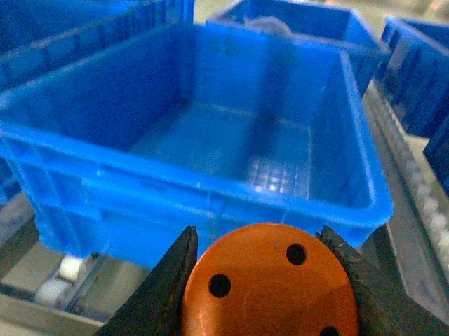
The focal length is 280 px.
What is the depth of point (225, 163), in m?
0.479
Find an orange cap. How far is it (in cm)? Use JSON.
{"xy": [267, 280], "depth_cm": 7.1}
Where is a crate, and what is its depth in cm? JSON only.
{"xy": [339, 28], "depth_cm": 87.8}
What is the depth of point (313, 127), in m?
0.567
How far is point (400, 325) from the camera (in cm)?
6.2
